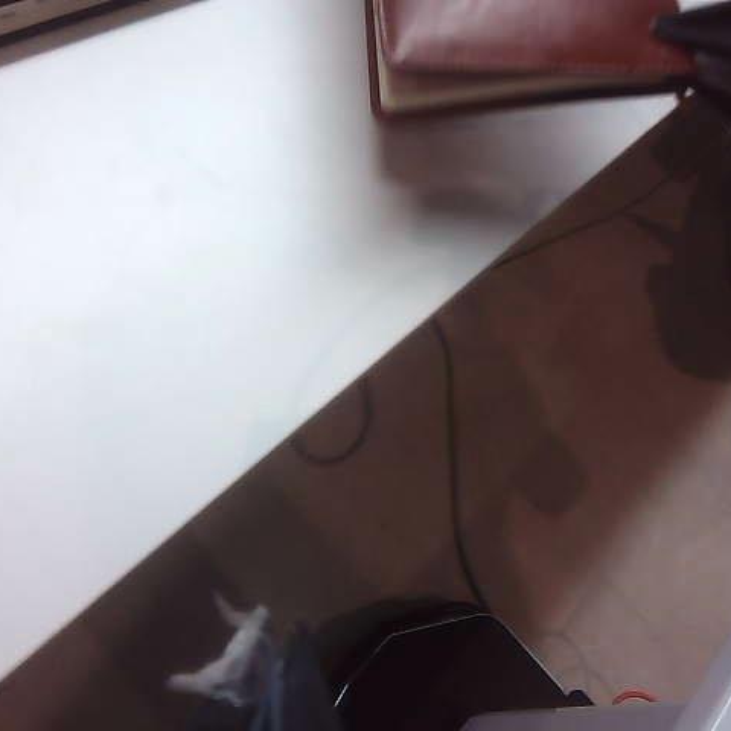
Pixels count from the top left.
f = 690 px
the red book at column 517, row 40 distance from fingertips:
30.2 cm
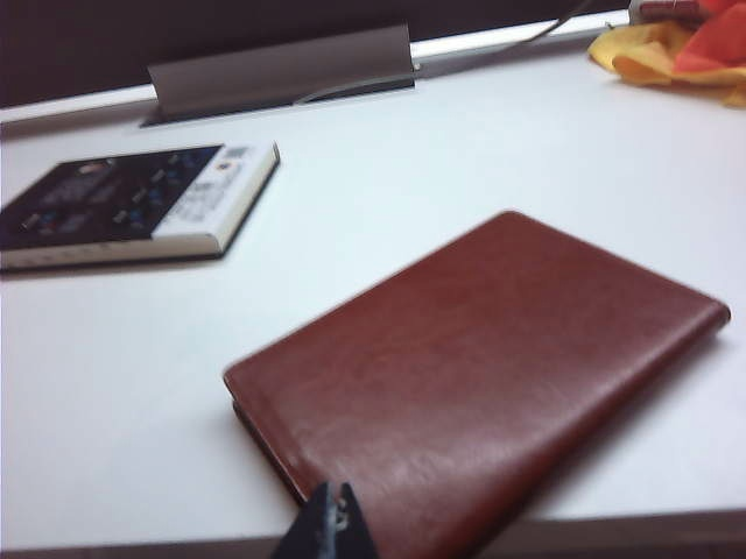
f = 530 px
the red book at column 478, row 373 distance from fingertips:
16.4 cm
